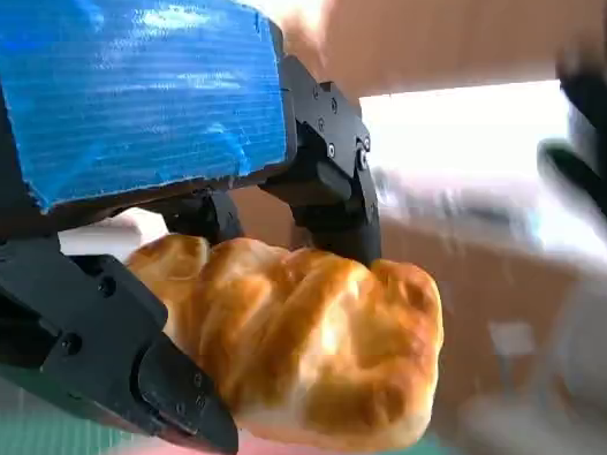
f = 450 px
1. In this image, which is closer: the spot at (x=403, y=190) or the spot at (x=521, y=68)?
the spot at (x=521, y=68)
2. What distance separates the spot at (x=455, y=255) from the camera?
203 cm
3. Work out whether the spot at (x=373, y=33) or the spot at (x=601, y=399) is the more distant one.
the spot at (x=373, y=33)
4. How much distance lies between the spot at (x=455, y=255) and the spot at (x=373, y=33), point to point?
159 cm
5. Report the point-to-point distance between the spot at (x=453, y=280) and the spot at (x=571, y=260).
51 cm
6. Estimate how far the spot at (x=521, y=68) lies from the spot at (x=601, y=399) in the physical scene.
148 cm
